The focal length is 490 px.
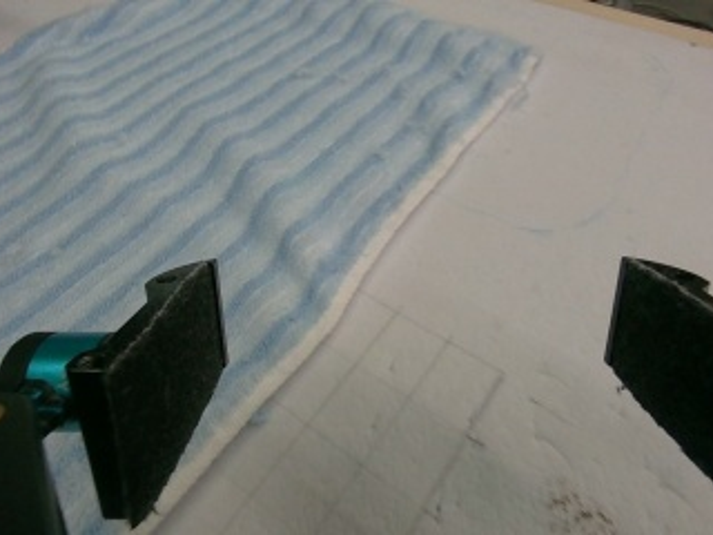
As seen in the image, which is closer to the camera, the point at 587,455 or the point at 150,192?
the point at 587,455

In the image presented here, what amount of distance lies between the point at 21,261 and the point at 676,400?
0.670ft

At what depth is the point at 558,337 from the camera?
0.515ft

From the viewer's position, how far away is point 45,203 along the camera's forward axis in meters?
0.199

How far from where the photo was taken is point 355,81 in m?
0.256

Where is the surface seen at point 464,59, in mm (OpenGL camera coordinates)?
(61, 117, -270)

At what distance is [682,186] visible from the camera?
202mm

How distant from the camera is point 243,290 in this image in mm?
170

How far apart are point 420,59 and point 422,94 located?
0.036m

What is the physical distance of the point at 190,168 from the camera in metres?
0.212

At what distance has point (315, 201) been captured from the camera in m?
0.198

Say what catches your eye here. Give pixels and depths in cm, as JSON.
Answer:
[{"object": "white hem", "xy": [411, 203], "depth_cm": 19.7}]

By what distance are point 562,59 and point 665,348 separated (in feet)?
0.787

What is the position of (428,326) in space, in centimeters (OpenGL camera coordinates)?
(2.4, -2.0, -16.0)

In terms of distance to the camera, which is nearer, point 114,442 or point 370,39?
point 114,442

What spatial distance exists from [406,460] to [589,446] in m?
0.052

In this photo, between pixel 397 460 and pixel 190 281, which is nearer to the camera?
pixel 190 281

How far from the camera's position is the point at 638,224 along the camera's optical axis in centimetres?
18.9
